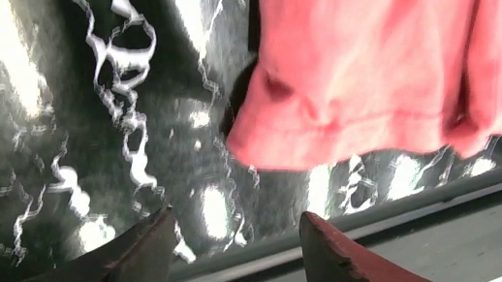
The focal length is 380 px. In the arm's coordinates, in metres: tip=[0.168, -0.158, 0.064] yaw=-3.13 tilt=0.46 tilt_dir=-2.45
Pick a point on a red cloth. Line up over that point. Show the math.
Red cloth: pixel (377, 20)
Where the gripper would land: (198, 149)
Error right in the picture: about 0.083 m
Error up in the picture: about 0.062 m
Picture right, in the arm's axes = (cos(yaw), sin(yaw)) = (cos(-3.13), sin(-3.13)) = (-1.000, -0.012)
Picture up, in the arm's axes = (-sin(yaw), cos(yaw)) = (0.012, -1.000)
Move = error right * picture right + error up * picture up = 0.083 * (-1.000, -0.012) + 0.062 * (0.012, -1.000) = (-0.082, -0.063) m
Goal = tip + move = (0.168, -0.158) + (-0.082, -0.063) = (0.086, -0.221) m
Distance to move = sqrt((-0.082)^2 + (-0.063)^2) = 0.103 m
Lined up to begin with (within 0.02 m)? 0.103 >= 0.02, so no
